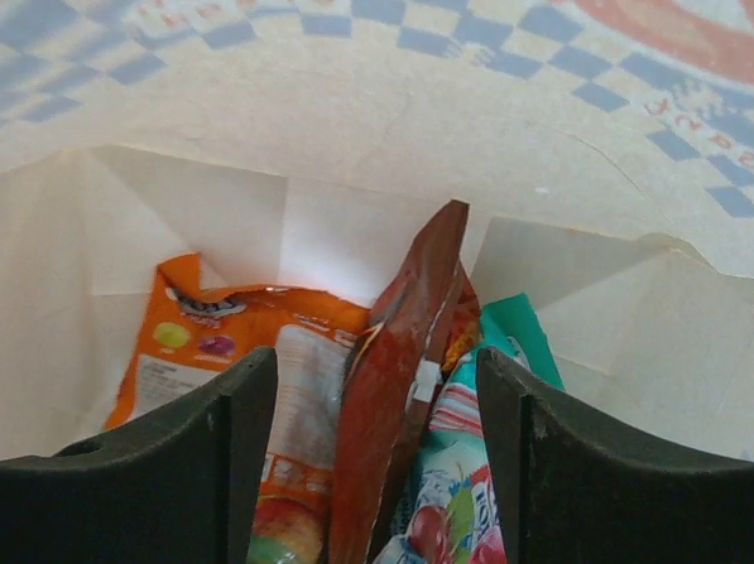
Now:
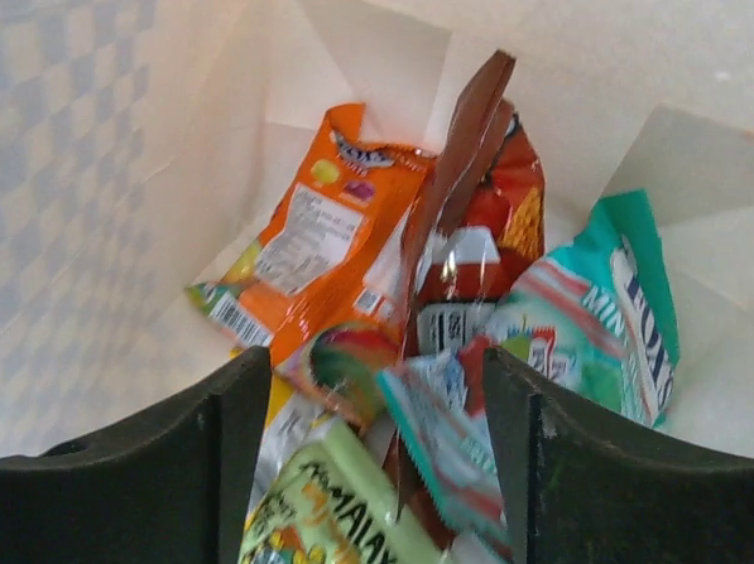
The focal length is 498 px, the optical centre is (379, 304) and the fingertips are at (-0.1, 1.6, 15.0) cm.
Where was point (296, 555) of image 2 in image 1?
out of view
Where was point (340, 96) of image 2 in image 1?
[170, 250]
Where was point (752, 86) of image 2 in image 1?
[567, 195]
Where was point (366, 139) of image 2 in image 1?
[210, 288]
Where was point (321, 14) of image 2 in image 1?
[134, 174]
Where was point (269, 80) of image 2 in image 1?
[83, 250]
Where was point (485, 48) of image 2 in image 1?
[325, 188]
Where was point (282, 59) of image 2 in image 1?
[95, 226]
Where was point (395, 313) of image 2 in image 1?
[295, 469]
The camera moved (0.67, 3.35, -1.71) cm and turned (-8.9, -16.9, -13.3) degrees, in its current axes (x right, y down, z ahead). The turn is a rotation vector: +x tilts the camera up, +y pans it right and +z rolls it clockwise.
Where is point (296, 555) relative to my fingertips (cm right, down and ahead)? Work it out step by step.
Match in image 1: out of view, so can't triangulate
Depth ≈ 21.8 cm
Right of the camera = (x − centre x) × depth / focal length = (296 − 379) × 21.8 / 498 = -3.6 cm
Down from the camera = (y − centre y) × depth / focal length = (555 − 304) × 21.8 / 498 = 11.0 cm
From the fingertips = (right, down, depth) − fingertips = (-3.6, 11.0, 21.8) − (-0.1, 1.6, 15.0) = (-3.5, 9.4, 6.8) cm
Between the fingers? no
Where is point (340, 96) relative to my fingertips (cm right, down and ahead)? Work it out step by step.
Match in image 1: (170, 250)
Lens distortion: small
Corrected for the turn = (170, 250) rotated by (8.9, 16.9, 13.3) degrees = (348, 148)
Disparity in y = 148 − 96 = 52 px
Pixels from centre = 148 − 304 = -156 px
Depth = (focal length × move down − pixels from centre × move ahead) / disparity = (498 × 3.35 − (-156) × (-1.71)) / 52 = (1668.3 − 266.76) / 52 = 1401.54 / 52 = 27.0 cm
Right of the camera = (x − centre x) × depth / focal length = (340 − 379) × 27.0 / 498 = -2.1 cm
Down from the camera = (y − centre y) × depth / focal length = (96 − 304) × 27.0 / 498 = -11.3 cm
From the fingertips = (right, down, depth) − fingertips = (-2.1, -11.3, 27.0) − (-0.1, 1.6, 15.0) = (-2.0, -12.9, 12.0) cm
Between the fingers? no
